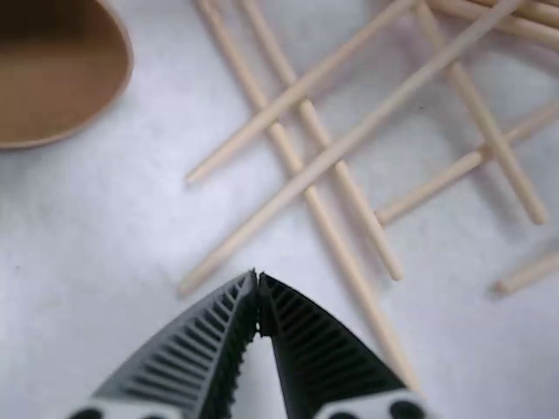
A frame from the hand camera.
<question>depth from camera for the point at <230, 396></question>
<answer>92 millimeters</answer>
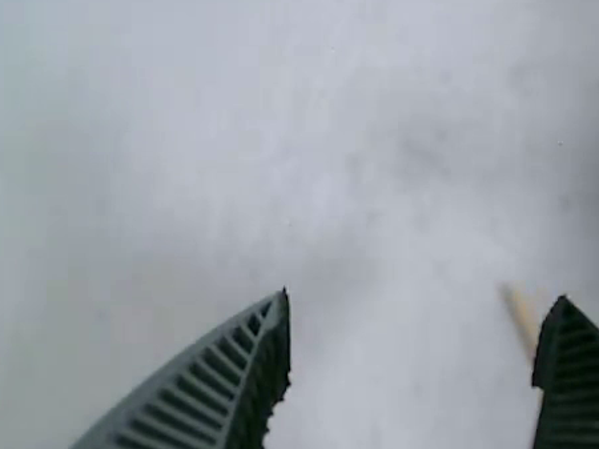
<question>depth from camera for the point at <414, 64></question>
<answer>222 millimeters</answer>
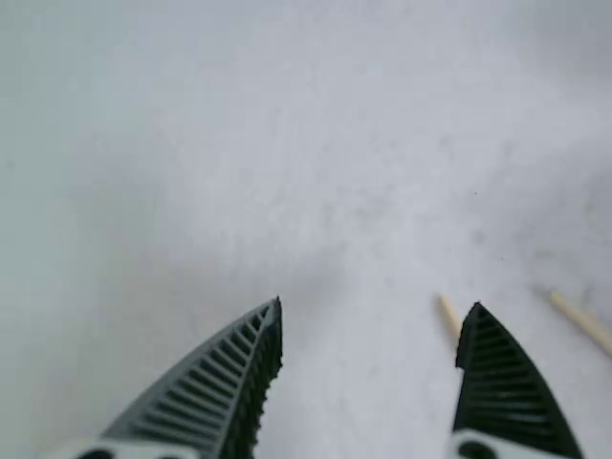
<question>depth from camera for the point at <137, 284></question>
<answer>206 millimeters</answer>
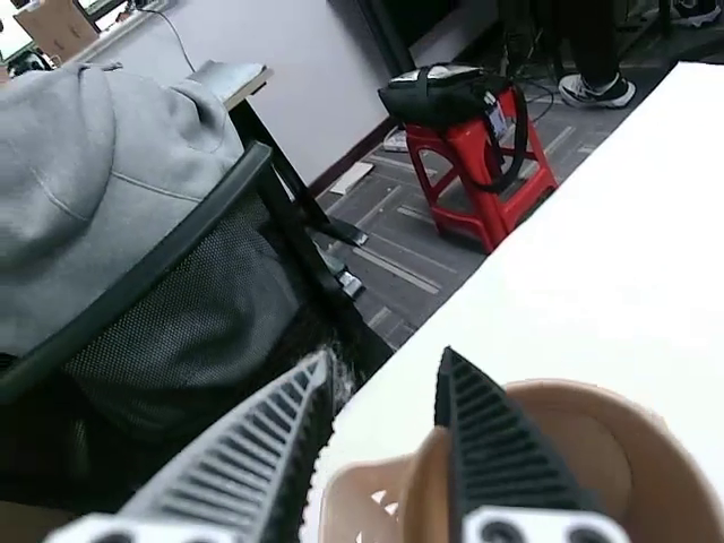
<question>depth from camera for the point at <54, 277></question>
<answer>563 millimeters</answer>
